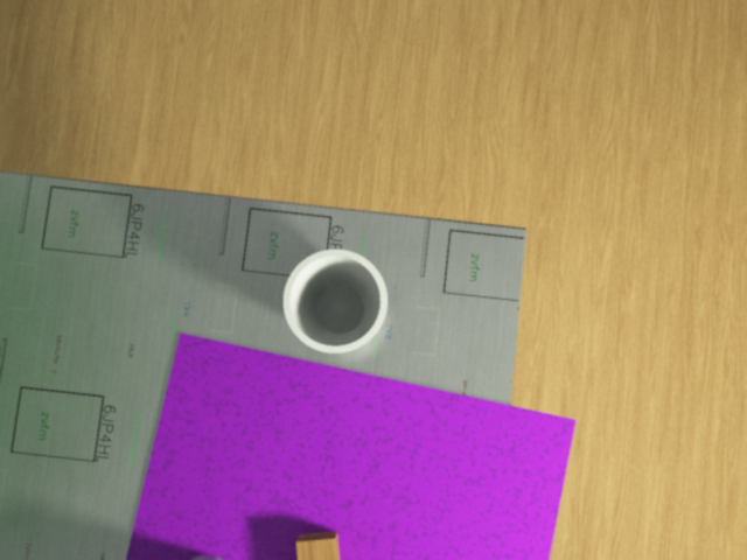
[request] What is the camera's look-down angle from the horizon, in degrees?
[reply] 84°
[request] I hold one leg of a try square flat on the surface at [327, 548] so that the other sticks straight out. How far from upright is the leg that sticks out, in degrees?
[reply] 0°
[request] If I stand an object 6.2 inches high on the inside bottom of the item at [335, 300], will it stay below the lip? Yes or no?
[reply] no
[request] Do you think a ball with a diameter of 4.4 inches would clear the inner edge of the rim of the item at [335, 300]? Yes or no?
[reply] no
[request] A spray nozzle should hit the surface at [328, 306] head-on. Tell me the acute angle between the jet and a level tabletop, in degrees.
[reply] 90°
